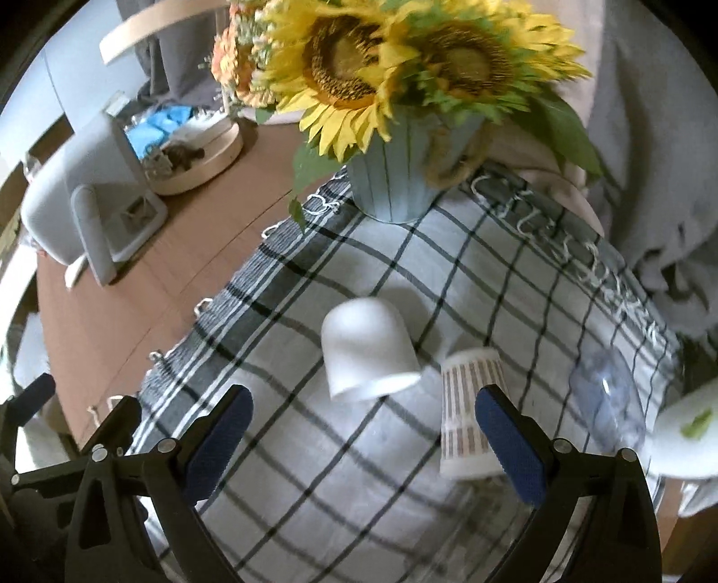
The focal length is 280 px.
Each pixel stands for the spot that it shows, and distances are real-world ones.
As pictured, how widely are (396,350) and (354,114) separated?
141 mm

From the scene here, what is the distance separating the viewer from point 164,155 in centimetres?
26.6

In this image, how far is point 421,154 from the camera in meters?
0.186

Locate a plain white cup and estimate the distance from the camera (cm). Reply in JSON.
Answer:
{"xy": [366, 350], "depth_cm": 17.3}

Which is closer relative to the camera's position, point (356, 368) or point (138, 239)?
point (356, 368)

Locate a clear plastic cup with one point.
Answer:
(606, 404)

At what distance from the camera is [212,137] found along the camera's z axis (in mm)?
317

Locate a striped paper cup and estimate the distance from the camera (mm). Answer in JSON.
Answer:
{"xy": [467, 413], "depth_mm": 167}

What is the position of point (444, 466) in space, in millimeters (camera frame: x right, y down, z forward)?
(56, 109, 163)

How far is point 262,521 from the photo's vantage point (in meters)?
0.168

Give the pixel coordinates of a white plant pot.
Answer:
(687, 440)

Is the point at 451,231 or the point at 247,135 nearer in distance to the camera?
the point at 451,231

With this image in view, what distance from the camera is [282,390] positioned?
0.705 feet

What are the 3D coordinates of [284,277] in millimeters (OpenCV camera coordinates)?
(-76, -30, 258)

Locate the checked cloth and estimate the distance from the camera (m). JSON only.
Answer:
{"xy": [314, 471], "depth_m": 0.190}

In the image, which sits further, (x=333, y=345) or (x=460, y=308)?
(x=460, y=308)

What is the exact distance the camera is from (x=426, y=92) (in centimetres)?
9.2

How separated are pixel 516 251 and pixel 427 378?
19.1 cm

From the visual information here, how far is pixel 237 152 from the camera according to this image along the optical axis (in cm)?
33.8

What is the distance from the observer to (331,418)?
8.22 inches

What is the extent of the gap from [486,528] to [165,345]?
1.161 ft

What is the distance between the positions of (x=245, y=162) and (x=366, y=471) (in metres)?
0.420
